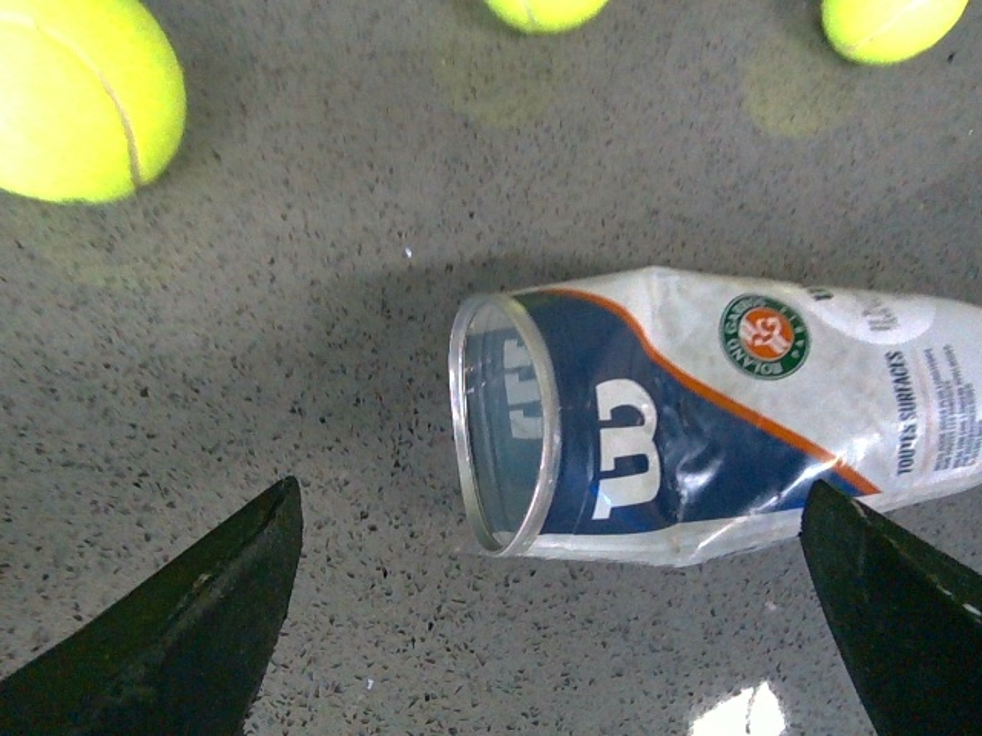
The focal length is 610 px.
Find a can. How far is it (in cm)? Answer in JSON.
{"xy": [652, 414], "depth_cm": 17.0}
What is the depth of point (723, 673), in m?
0.219
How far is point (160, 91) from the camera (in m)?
0.175
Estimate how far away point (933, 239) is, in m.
0.320
